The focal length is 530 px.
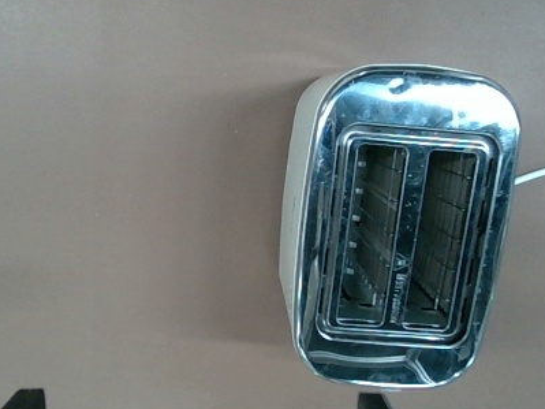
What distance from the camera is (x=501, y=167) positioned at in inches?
15.21

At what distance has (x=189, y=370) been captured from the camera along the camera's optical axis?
60.3 cm

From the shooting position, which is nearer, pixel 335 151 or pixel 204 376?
pixel 335 151

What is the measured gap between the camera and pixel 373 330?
0.409m

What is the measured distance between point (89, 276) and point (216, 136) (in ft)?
0.690

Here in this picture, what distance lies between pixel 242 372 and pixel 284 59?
0.351 meters

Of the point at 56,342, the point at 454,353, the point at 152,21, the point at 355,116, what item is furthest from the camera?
the point at 56,342

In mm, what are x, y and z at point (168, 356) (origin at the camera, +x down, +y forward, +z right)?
(174, 598, -120)

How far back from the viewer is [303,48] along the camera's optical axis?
0.539 meters

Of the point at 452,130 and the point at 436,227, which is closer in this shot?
the point at 452,130

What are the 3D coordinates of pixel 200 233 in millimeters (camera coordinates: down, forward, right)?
(31, 571, -79)

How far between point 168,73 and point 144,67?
2.6cm

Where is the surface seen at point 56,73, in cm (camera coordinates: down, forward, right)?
(-13.4, 52.8, -22.1)

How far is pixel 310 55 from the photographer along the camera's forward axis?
54.1 centimetres

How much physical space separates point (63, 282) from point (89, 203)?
96 millimetres

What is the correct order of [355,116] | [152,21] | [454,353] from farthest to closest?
1. [152,21]
2. [454,353]
3. [355,116]

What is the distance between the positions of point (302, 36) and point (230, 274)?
262mm

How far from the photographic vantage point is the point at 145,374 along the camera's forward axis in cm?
60.0

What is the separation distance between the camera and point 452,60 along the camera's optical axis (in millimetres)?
550

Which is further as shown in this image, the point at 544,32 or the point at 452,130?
the point at 544,32

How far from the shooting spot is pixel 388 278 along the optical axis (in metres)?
0.405

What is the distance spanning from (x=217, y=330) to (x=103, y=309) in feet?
0.430

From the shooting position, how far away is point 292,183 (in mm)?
472
